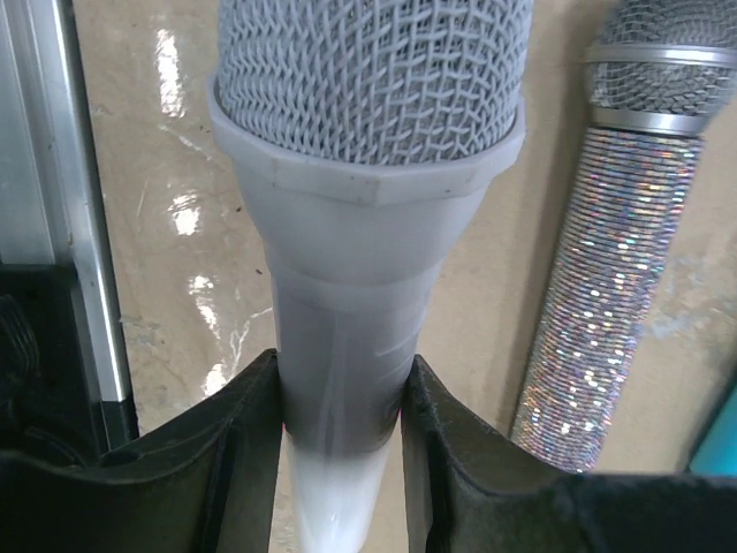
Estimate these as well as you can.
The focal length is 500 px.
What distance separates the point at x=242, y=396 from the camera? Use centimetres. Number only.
10.2
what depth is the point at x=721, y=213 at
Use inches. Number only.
8.6
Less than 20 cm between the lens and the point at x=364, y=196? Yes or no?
Yes
